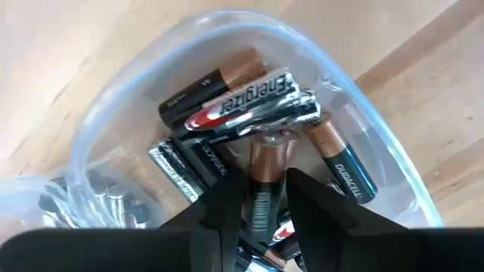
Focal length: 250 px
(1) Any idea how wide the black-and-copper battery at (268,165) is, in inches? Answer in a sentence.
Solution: To grasp the black-and-copper battery at (268,165), the gripper must open about 0.6 inches.
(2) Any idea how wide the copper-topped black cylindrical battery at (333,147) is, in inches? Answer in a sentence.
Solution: To grasp the copper-topped black cylindrical battery at (333,147), the gripper must open about 0.5 inches.
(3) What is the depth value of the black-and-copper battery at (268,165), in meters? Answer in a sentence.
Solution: In camera coordinates, the black-and-copper battery at (268,165) has a depth of 0.102 meters.
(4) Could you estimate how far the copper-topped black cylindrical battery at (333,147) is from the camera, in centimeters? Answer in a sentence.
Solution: The z-distance from the camera to the copper-topped black cylindrical battery at (333,147) is 10.3 centimeters.
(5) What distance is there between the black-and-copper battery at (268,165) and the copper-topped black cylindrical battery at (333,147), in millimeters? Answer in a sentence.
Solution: The black-and-copper battery at (268,165) and the copper-topped black cylindrical battery at (333,147) sit about 29 millimeters from each other.
